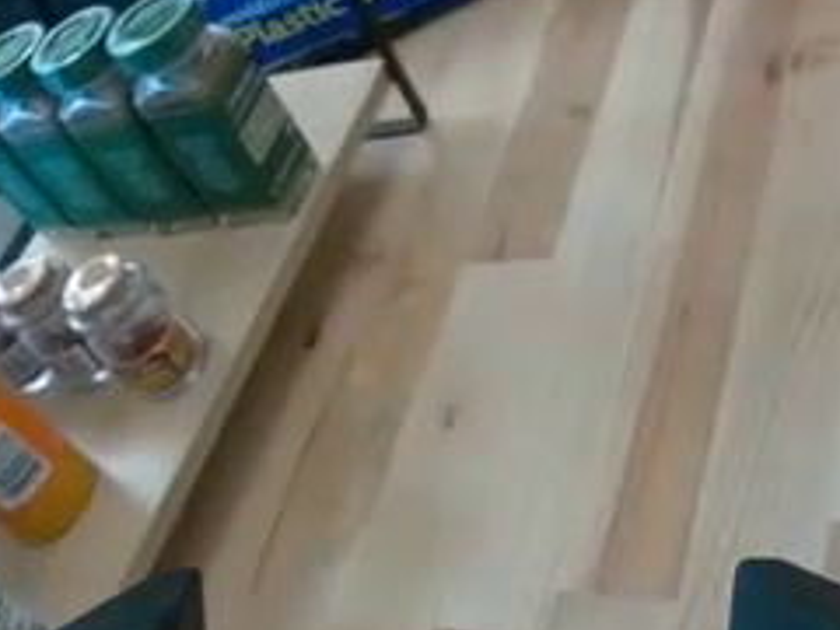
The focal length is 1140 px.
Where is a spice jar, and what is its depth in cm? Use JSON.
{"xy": [29, 292], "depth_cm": 49.4}
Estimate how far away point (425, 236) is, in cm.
55.4
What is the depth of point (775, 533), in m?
0.38
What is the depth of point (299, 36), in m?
0.71
